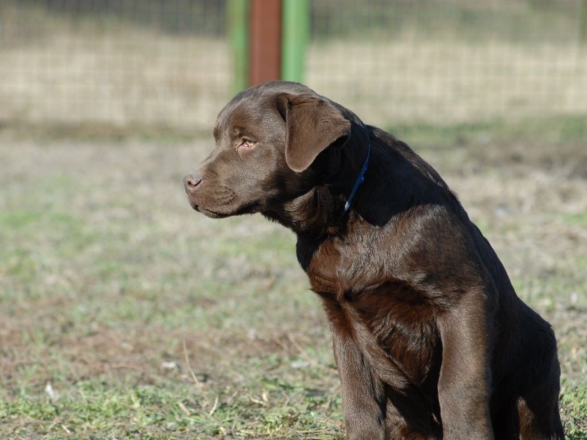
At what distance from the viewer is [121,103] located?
493 inches

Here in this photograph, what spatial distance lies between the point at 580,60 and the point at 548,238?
6956 mm

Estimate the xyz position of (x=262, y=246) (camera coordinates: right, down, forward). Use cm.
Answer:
(-23, 20, 661)

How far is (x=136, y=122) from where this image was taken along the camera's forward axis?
12342 mm

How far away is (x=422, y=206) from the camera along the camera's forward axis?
3.10 m

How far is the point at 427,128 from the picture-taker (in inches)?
435

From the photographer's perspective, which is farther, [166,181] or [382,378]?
[166,181]

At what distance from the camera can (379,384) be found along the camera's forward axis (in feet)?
11.0

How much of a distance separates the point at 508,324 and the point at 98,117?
10.0 m

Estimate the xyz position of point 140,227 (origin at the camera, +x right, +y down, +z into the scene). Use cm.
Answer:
(-124, 6, 729)

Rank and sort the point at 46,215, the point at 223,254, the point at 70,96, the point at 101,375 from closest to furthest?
the point at 101,375 < the point at 223,254 < the point at 46,215 < the point at 70,96

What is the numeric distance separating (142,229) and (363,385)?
4204 mm

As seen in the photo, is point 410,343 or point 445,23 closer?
point 410,343

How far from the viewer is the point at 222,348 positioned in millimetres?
4758

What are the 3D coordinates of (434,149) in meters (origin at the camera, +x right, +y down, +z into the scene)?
(1.52, -0.76, 9.73)

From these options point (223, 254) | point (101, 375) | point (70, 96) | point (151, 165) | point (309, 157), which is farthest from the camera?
point (70, 96)

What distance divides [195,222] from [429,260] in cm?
453

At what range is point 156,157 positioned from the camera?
10177mm

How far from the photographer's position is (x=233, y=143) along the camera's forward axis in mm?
3347

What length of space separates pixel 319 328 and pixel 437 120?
22.9 ft

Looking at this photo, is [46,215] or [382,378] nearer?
[382,378]

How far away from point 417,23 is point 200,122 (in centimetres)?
393

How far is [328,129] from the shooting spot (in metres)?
2.96
